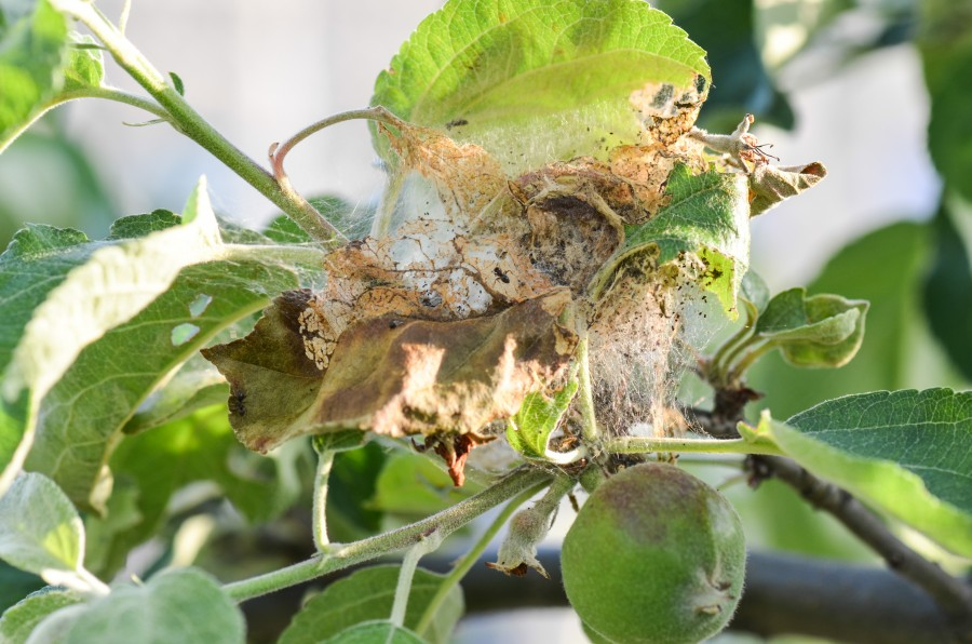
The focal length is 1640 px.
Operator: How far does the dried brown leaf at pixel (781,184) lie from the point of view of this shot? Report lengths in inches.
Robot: ~10.7 inches
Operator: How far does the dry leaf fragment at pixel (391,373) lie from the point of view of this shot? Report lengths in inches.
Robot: ~9.8 inches
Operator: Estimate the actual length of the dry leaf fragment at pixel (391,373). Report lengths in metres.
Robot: ~0.053 metres
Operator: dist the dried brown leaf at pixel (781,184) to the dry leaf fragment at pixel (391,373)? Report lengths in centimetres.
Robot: ~7.4 centimetres
